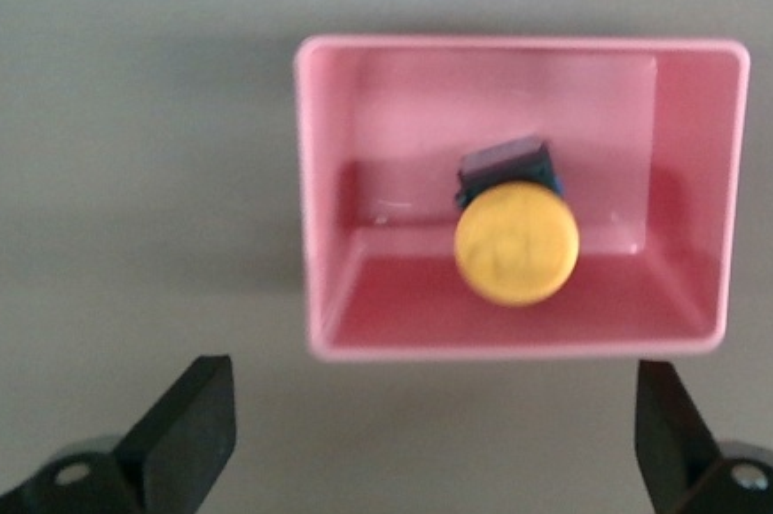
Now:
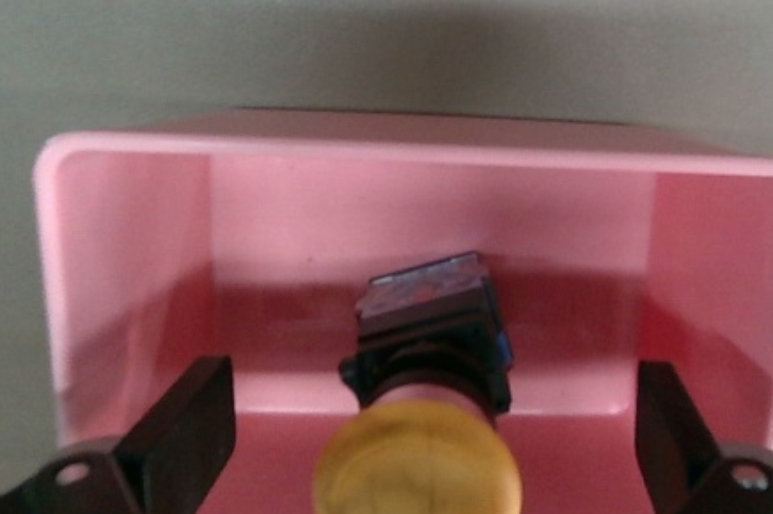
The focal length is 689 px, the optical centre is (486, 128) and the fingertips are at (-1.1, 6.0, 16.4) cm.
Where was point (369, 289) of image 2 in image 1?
[465, 159]
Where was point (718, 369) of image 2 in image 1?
[695, 198]
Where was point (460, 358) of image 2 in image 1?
[534, 182]
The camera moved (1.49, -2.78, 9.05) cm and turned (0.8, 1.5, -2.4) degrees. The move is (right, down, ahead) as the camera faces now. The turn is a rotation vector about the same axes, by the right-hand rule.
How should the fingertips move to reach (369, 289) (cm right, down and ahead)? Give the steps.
In image 1: (465, 159)
Lens distortion: small
Without the rotation = (465, 159) rotated by (-0.8, -1.5, 2.4) degrees = (445, 167)
Shift in y = 167 - 289 = -122 px
Pixels from centre = 167 - 128 = 39 px
Depth = (focal length · move down - pixels from centre · move ahead) / shift = (689 · (-2.78) - 39 · 9.05) / (-122) = (-1915.42 - 352.95) / (-122) = -2268.37 / (-122) = 18.6 cm
Right of the camera = (x - centre x) · depth / focal length = (369 - 486) · 18.6 / 689 = -3.2 cm
Down from the camera = (y - centre y) · depth / focal length = (289 - 128) · 18.6 / 689 = 4.3 cm
From the fingertips = (right, down, depth) - fingertips = (-3.2, 4.3, 18.6) - (-1.1, 6.0, 16.4) = (-2.1, -1.7, 2.2) cm
Between the fingers? no
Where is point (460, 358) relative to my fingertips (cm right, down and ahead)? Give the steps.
In image 1: (534, 182)
Lens distortion: small
Without the rotation = (534, 182) rotated by (-0.8, -1.5, 2.4) degrees = (513, 193)
Shift in y = 193 - 358 = -165 px
Pixels from centre = 193 - 128 = 65 px
Depth = (focal length · move down - pixels from centre · move ahead) / shift = (689 · (-2.78) - 65 · 9.05) / (-165) = (-1915.42 - 588.25) / (-165) = -2503.67 / (-165) = 15.2 cm
Right of the camera = (x - centre x) · depth / focal length = (460 - 486) · 15.2 / 689 = -0.6 cm
Down from the camera = (y - centre y) · depth / focal length = (358 - 128) · 15.2 / 689 = 5.1 cm
From the fingertips = (right, down, depth) - fingertips = (-0.6, 5.1, 15.2) - (-1.1, 6.0, 16.4) = (0.5, -0.9, -1.2) cm
Between the fingers? maybe
